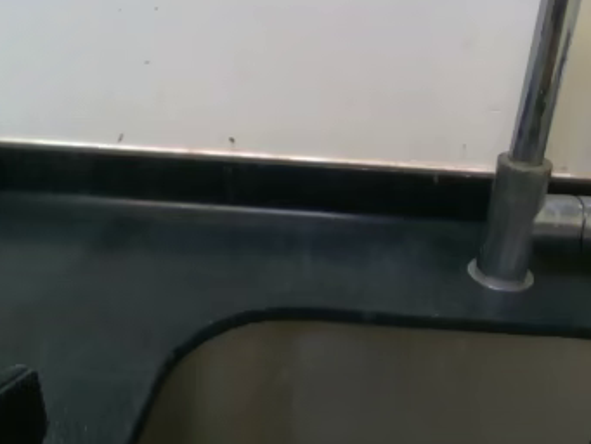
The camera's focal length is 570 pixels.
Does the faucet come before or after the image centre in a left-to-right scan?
after
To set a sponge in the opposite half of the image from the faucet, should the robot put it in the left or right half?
left
